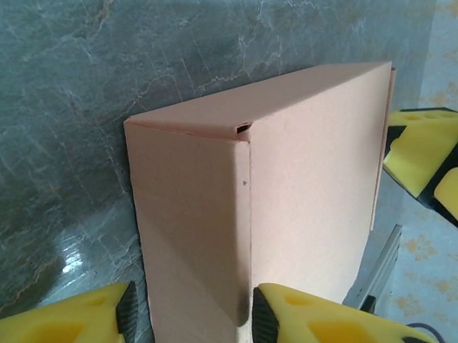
Distance from the jaw tips to the orange-brown paper box located at (x=255, y=177) along the approach axis? Tell me briefly.
Answer:
Close to 0.8 centimetres.
which way to nudge the arm for the orange-brown paper box located at (x=255, y=177), left or right
Answer in a sentence.
Answer:
Pretty sure it's right.
